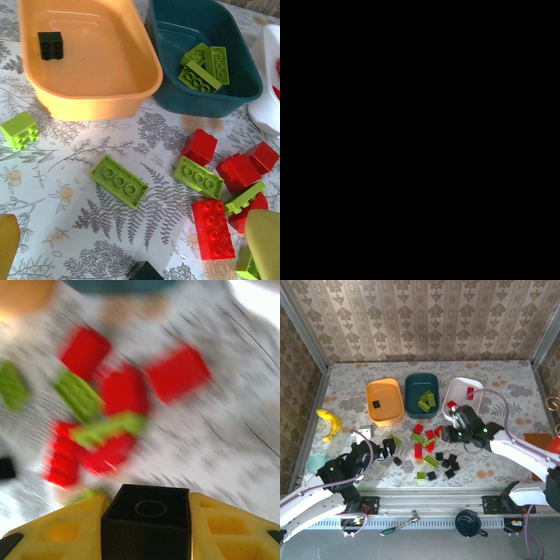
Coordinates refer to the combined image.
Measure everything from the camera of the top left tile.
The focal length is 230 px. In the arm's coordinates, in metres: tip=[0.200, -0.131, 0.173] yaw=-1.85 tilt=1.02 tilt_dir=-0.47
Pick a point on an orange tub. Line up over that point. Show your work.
Orange tub: pixel (103, 105)
Where the gripper would land: (84, 253)
Gap right in the picture ≈ 0.001 m
Gap up in the picture ≈ 0.148 m
Picture right, in the arm's axes = (cos(yaw), sin(yaw)) = (cos(-1.85), sin(-1.85)) = (-0.276, -0.961)
Picture up, in the arm's axes = (-sin(yaw), cos(yaw)) = (0.961, -0.276)
Move = gap right × picture right + gap up × picture up = 0.001 × (-0.276, -0.961) + 0.148 × (0.961, -0.276) = (0.142, -0.042) m
Target = tip + move = (0.200, -0.131) + (0.142, -0.042) = (0.342, -0.173) m
Length of the move = √(0.142² + (-0.042)²) = 0.148 m
Already lined up (within 0.02 m)? 0.148 ≥ 0.02, so no
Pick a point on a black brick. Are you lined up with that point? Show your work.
Black brick: pixel (50, 44)
Where the gripper would land: (84, 253)
Gap right in the picture ≈ -0.074 m
Gap up in the picture ≈ 0.254 m
Picture right, in the arm's axes = (cos(yaw), sin(yaw)) = (cos(-1.85), sin(-1.85)) = (-0.276, -0.961)
Picture up, in the arm's axes = (-sin(yaw), cos(yaw)) = (0.961, -0.276)
Move = gap right × picture right + gap up × picture up = -0.074 × (-0.276, -0.961) + 0.254 × (0.961, -0.276) = (0.265, 0.001) m
Target = tip + move = (0.200, -0.131) + (0.265, 0.001) = (0.465, -0.130) m
Length of the move = √(0.265² + 0.001²) = 0.265 m
Lined up (within 0.02 m)? 0.265 ≥ 0.02, so no
